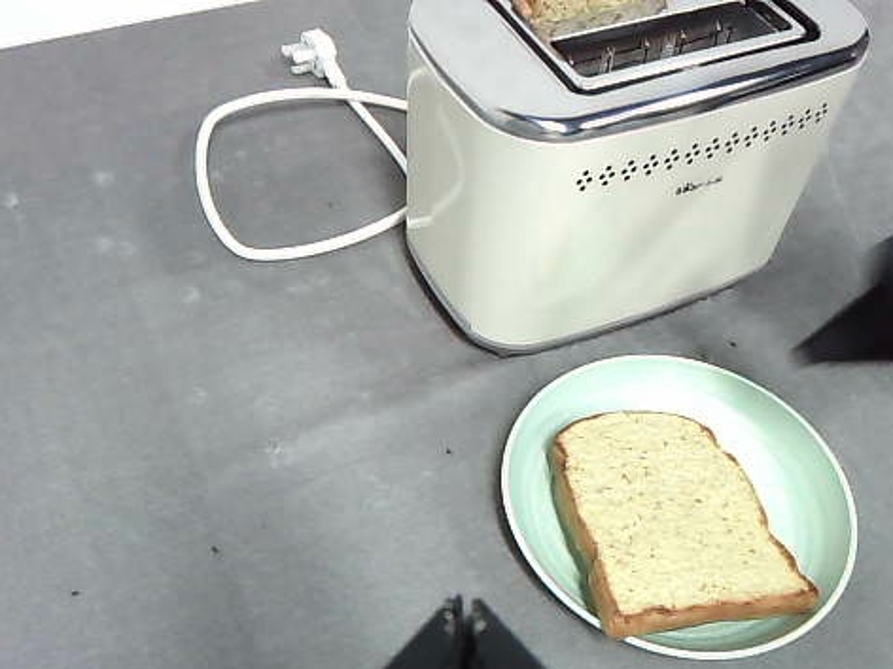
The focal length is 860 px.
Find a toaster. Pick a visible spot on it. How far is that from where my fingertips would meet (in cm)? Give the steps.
Where the fingertips would meet: pixel (464, 627), depth ≈ 13.3 cm
Toaster: pixel (600, 206), depth ≈ 46.1 cm
Forward = object depth - fingertip depth = 46.1 - 13.3 = 32.8 cm
Right of the fingertips ≈ 7.3 cm
Down from the fingertips ≈ -16.0 cm
Straight-line distance = √(forward² + right² + down²) = √(32.8² + 7.3² + (-16.0)²) = 37.2 cm
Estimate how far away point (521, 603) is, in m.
0.467
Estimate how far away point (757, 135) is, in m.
0.471
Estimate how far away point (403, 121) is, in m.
0.705
